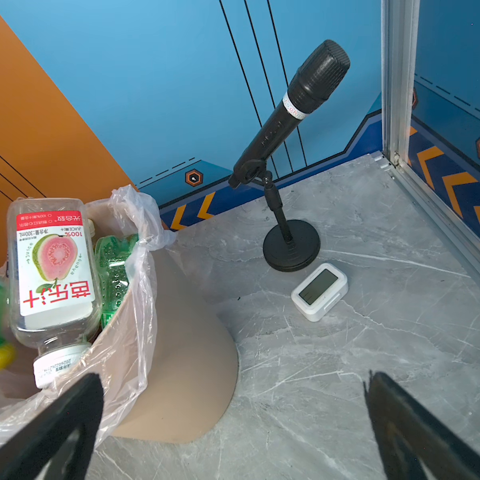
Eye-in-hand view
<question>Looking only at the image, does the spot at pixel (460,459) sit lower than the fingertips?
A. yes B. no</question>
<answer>A.</answer>
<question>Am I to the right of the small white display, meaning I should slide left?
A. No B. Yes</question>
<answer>A.</answer>
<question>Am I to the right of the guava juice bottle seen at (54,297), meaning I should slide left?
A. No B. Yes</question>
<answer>B.</answer>
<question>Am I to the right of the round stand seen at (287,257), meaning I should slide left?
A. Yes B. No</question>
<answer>B.</answer>
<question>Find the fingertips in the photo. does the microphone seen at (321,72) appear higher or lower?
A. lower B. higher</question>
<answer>B.</answer>
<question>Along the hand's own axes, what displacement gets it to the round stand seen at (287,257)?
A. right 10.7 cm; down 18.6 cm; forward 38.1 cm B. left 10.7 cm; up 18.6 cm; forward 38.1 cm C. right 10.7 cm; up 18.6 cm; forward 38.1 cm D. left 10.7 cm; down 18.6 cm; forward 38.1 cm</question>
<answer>A.</answer>
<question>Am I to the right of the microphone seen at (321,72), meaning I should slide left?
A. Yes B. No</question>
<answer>B.</answer>
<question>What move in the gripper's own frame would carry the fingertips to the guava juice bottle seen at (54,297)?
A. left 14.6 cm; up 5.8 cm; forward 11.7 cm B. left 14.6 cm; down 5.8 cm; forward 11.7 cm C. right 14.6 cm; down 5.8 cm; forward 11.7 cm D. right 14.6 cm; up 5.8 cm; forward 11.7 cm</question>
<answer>B.</answer>
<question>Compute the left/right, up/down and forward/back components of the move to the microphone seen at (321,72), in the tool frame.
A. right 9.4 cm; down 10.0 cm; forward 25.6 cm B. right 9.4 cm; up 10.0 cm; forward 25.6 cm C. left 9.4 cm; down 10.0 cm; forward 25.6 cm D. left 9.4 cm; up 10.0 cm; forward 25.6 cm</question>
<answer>B.</answer>
